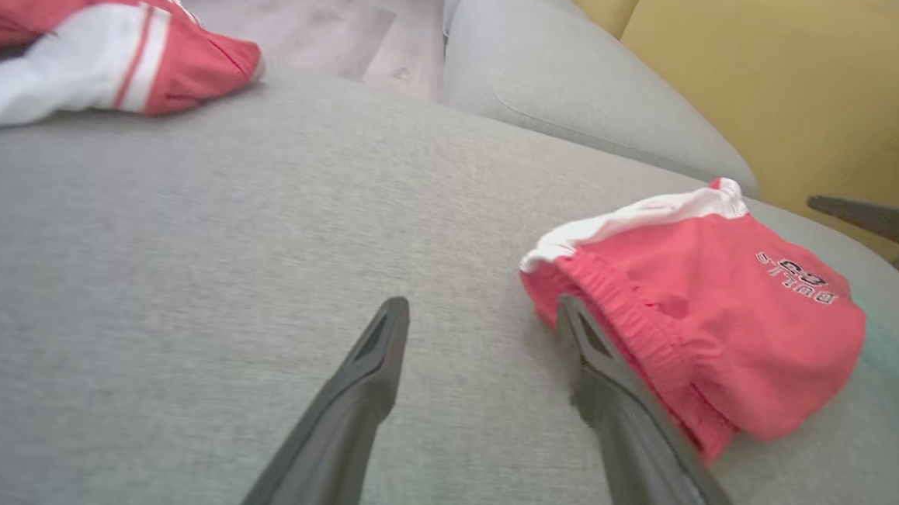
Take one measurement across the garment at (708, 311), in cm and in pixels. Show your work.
True size ≈ 15.3 cm
Endpoints: (600, 216), (818, 409)
Size in the image = sqrt((818 - 600)^2 + (409 - 216)^2) = 291 px
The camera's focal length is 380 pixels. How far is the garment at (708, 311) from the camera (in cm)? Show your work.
Depth = focal length * true size / size in the image = 380 * 15.3 / 291 = 20.0 cm
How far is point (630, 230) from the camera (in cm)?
22.4
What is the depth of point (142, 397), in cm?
12.7
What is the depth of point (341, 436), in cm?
6.5
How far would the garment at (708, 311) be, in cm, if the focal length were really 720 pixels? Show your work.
Depth = focal length * true size / size in the image = 720 * 15.3 / 291 = 37.9 cm
